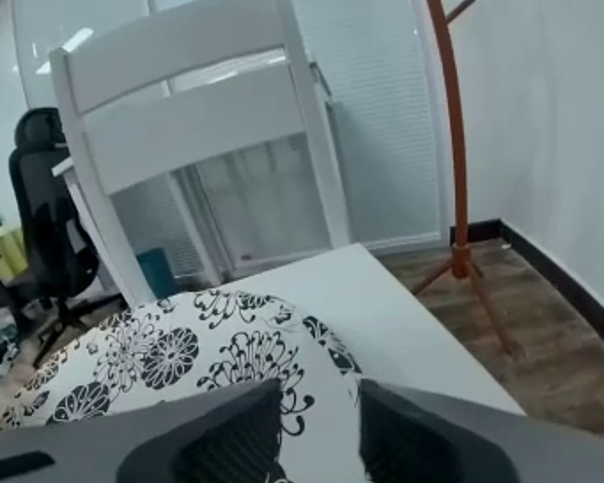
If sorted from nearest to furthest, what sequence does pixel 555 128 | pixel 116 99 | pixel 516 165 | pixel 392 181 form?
pixel 116 99
pixel 555 128
pixel 516 165
pixel 392 181

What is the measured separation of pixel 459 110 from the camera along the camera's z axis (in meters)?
0.52

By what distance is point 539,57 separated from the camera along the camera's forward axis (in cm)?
52.6

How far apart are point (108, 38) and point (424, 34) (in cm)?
101.8

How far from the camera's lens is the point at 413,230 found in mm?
1150

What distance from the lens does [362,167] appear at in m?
1.07

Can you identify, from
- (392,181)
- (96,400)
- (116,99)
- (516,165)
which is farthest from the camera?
(392,181)

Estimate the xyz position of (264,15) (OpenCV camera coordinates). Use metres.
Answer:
(-0.054, -0.307, 0.301)

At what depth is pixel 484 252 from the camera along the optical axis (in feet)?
3.16

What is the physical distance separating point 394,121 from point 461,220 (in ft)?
1.81

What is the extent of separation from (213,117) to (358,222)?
927mm

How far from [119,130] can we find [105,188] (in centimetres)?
8.5

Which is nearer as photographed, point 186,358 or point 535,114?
point 186,358

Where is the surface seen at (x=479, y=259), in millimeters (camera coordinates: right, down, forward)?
(706, 68, 941)

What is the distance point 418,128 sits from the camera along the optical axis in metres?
0.96

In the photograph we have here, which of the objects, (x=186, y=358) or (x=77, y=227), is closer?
(x=186, y=358)

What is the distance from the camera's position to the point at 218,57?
1.021 feet

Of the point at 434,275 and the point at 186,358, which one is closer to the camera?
the point at 186,358

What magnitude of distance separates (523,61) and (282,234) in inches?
45.92

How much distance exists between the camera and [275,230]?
4.133ft

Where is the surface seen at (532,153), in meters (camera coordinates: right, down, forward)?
(0.763, -0.304, 0.695)

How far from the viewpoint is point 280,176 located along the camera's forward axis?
1137 millimetres

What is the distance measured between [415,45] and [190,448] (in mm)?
1192
